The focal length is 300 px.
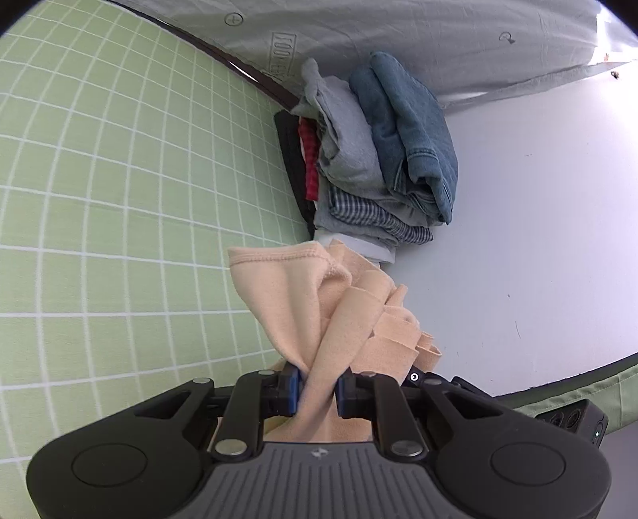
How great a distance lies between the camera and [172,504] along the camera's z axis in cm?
4.0

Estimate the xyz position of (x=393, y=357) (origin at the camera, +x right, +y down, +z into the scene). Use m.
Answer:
(0.039, 0.034, 0.149)

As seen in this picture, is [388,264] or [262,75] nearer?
[262,75]

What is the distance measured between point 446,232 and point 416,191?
9.14 inches

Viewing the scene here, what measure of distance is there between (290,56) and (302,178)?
22.7 cm

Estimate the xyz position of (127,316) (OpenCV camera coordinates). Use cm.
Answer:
(-14.5, 1.9, 19.3)

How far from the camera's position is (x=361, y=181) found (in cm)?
37.2

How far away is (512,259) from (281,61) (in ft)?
1.88

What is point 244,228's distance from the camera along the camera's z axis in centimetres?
34.3

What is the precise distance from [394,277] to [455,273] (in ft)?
0.44

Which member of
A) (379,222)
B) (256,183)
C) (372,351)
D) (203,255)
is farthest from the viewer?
(379,222)

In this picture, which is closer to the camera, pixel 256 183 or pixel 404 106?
pixel 404 106

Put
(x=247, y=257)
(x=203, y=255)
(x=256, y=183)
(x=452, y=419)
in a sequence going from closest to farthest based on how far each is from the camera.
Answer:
(x=452, y=419) < (x=247, y=257) < (x=203, y=255) < (x=256, y=183)

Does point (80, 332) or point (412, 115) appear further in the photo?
point (412, 115)

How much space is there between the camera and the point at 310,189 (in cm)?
42.8

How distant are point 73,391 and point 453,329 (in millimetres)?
618

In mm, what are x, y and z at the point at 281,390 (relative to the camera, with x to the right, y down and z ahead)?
(-13, 34, 99)

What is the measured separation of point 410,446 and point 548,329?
59.0cm

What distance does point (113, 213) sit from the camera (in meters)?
0.20

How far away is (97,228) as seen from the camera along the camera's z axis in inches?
7.16

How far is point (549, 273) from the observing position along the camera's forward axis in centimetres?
46.1

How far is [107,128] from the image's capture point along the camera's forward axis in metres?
0.20

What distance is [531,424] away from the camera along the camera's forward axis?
0.191 feet
